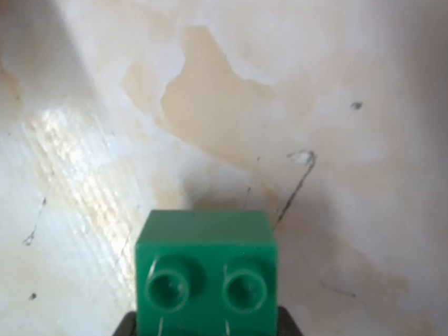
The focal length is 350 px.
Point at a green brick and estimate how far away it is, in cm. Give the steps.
Pixel: (206, 256)
Opposite edges: (138, 333), (276, 333)
Size in pixels = 276 − 138 = 138 px
Physical size ≈ 3.1 cm
Distance = focal length × physical size / size in pixels = 350 × 3.1 / 138 = 7.9 cm
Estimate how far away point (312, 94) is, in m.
0.106
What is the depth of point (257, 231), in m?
0.085
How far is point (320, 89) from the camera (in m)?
0.106
